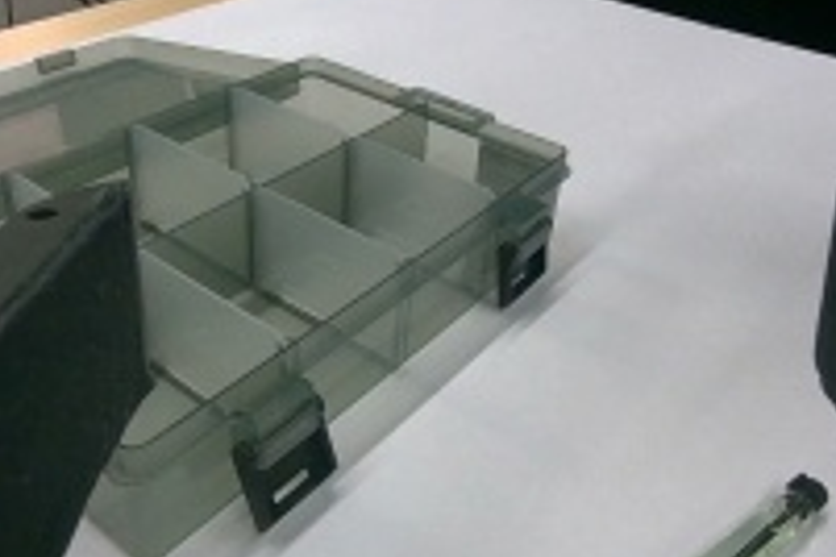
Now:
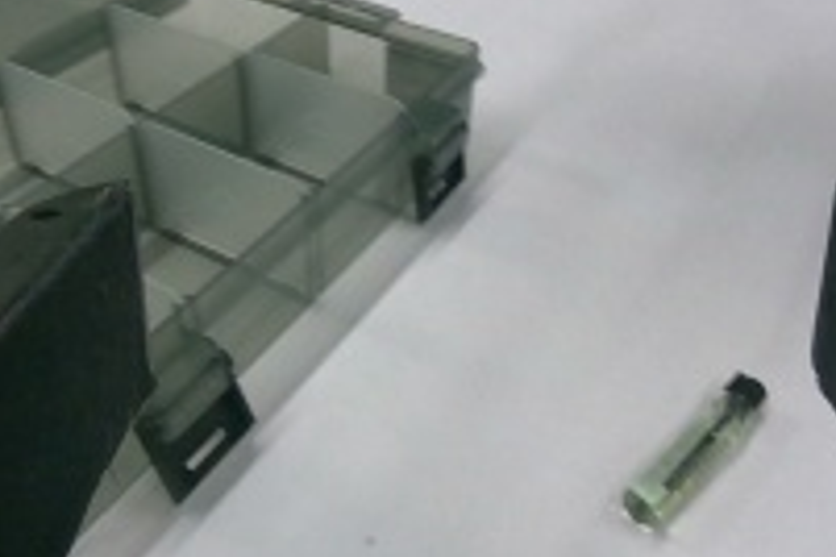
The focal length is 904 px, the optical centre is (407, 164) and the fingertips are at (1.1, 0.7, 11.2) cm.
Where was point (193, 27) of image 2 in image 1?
[307, 111]
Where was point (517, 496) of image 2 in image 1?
out of view
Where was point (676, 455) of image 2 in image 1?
[736, 544]
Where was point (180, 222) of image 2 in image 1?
[280, 284]
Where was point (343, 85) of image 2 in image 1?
[439, 172]
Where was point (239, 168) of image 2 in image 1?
[339, 235]
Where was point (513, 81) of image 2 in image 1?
[596, 189]
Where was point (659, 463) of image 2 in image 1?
[718, 548]
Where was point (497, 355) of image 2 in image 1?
[567, 434]
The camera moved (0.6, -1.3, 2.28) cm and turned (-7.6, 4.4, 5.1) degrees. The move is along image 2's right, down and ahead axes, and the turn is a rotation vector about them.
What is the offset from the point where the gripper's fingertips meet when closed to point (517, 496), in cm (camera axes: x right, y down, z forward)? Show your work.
In image 1: out of view, so can't triangulate
Depth by eye ≈ 20.8 cm
Right of the camera = (x - centre x) * depth / focal length = (517 - 407) * 20.8 / 904 = 2.5 cm
Down from the camera = (y - centre y) * depth / focal length = (496 - 164) * 20.8 / 904 = 7.6 cm
From the fingertips = (right, down, depth) - fingertips = (2.5, 7.6, 20.8) - (1.1, 0.7, 11.2) = (1.4, 6.9, 9.6) cm
Would closing now pinch that exact spot? no
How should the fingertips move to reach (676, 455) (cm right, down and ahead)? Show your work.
In image 1: (736, 544)
Lens distortion: small
Without the rotation = (736, 544) rotated by (7.6, -4.4, -5.1) degrees = (672, 377)
Parallax in y = 377 - 455 = -78 px
Pixels from centre = 377 - 164 = 213 px
Depth = (focal length * move down - pixels from centre * move ahead) / parallax = (904 * (-1.3) - 213 * 2.28) / (-78) = (-1175.2 - 485.64) / (-78) = -1660.84 / (-78) = 21.3 cm
Right of the camera = (x - centre x) * depth / focal length = (676 - 407) * 21.3 / 904 = 6.3 cm
Down from the camera = (y - centre y) * depth / focal length = (455 - 164) * 21.3 / 904 = 6.9 cm
From the fingertips = (right, down, depth) - fingertips = (6.3, 6.9, 21.3) - (1.1, 0.7, 11.2) = (5.2, 6.2, 10.1) cm
Would closing now pinch that exact spot? no
